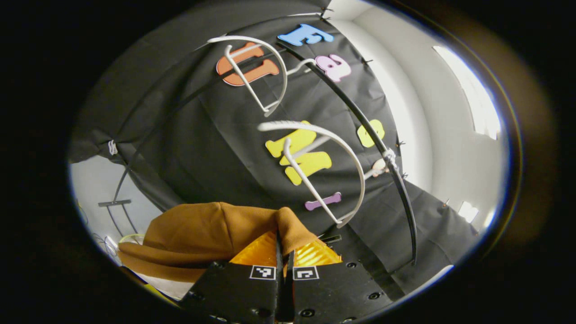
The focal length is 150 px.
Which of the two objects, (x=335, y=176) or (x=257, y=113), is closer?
(x=257, y=113)

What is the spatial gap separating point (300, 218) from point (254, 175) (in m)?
0.474

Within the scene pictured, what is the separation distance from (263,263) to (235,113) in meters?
0.718

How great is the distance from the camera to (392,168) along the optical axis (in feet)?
0.759

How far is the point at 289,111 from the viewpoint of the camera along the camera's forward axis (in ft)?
2.288

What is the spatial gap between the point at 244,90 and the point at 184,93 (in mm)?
365

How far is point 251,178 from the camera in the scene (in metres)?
0.761

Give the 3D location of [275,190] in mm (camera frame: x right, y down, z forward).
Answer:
(-62, 168, 811)

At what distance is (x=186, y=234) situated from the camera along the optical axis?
13.2 cm

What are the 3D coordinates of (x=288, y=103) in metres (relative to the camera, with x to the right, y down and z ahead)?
(0.012, -0.359, 0.683)

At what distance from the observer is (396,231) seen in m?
0.728

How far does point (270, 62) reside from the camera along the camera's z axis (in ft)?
1.880

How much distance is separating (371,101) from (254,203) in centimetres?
106.6

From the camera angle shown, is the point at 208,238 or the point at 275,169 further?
the point at 275,169

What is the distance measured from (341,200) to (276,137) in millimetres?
666

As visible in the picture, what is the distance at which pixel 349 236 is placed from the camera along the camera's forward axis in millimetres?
924

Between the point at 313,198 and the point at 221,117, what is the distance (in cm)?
76.4

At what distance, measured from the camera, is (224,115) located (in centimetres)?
63.8

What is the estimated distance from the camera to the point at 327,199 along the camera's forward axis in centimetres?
91.4

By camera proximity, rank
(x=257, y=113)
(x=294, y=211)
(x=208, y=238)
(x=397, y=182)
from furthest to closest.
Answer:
(x=294, y=211)
(x=257, y=113)
(x=397, y=182)
(x=208, y=238)

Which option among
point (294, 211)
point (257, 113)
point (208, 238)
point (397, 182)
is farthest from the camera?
point (294, 211)

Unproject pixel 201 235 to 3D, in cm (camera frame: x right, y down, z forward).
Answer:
(-10.6, 10.2, 13.7)

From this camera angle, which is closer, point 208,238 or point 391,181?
point 208,238
